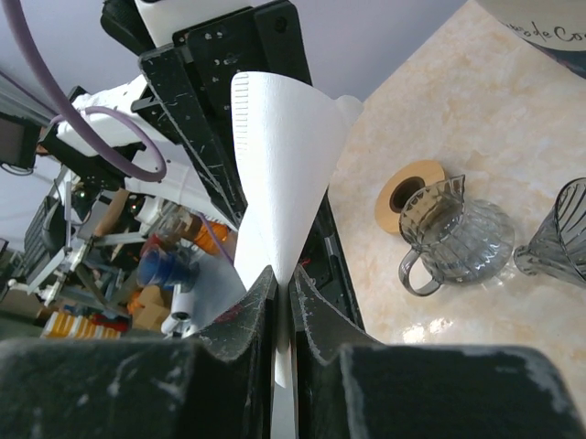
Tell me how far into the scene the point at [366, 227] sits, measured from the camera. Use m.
Estimated at 0.590 m.
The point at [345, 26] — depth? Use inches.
It's 27.6 in away.
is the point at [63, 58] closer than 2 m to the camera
yes
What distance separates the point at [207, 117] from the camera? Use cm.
The camera is 19.9 cm from the point at [207, 117].
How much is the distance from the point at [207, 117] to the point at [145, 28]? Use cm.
The distance is about 10.2 cm.
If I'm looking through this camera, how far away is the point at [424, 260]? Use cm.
It's 41.7 cm away.
